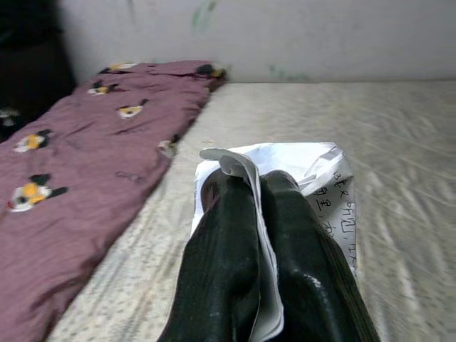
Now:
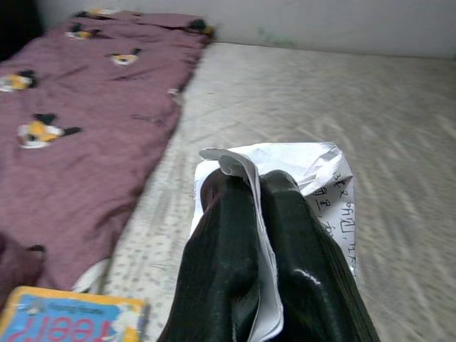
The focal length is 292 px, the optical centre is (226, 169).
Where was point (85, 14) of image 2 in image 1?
[108, 70]
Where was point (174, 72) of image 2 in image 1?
[171, 122]
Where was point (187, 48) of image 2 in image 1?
[193, 94]
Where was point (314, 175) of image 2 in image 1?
moved
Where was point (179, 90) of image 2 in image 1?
[173, 141]
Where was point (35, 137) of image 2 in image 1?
[25, 200]
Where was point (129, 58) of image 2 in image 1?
[135, 110]
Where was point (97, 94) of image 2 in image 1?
[94, 150]
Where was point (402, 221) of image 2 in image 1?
[391, 309]
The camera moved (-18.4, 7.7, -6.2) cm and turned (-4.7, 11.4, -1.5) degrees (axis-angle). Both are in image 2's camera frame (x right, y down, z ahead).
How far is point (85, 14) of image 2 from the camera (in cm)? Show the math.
Same point in image 1: (108, 70)
Lens distortion: small
Corrected for the turn = (108, 70) rotated by (4.7, -11.4, 1.5) degrees = (31, 25)
Parallax in x = 31 - 85 = -54 px
Pixels from centre = 31 - 226 = -195 px
Depth = (focal length · move right - pixels from centre · move ahead) / parallax = (292 · (-18.4) - (-195) · (-6.2)) / (-54) = (-5372.8 - 1209) / (-54) = -6581.8 / (-54) = 121.9 cm
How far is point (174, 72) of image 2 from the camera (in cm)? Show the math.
Same point in image 1: (171, 122)
Lens distortion: small
Corrected for the turn = (171, 122) rotated by (4.7, -11.4, 1.5) degrees = (108, 91)
Parallax in x = 108 - 174 = -66 px
Pixels from centre = 108 - 226 = -118 px
Depth = (focal length · move right - pixels from centre · move ahead) / parallax = (292 · (-18.4) - (-118) · (-6.2)) / (-66) = (-5372.8 - 731.6) / (-66) = -6104.4 / (-66) = 92.5 cm
